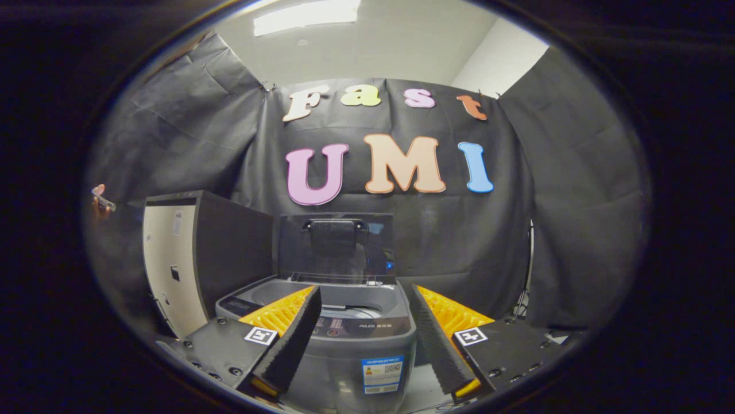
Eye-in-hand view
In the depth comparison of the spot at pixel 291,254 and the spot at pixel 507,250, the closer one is the spot at pixel 291,254.
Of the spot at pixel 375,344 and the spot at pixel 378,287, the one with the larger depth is the spot at pixel 378,287.
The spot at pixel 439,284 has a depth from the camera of 65.1 centimeters.
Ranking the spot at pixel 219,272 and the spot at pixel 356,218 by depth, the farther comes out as the spot at pixel 356,218.
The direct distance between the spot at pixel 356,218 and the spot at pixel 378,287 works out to 22.5 centimeters.
